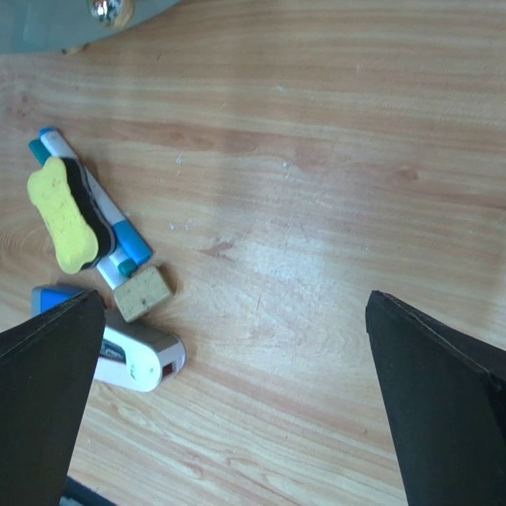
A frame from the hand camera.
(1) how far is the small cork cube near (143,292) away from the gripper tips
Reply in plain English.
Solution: Straight-line range from the fingertips to the small cork cube near (143,292): 13.8 cm.
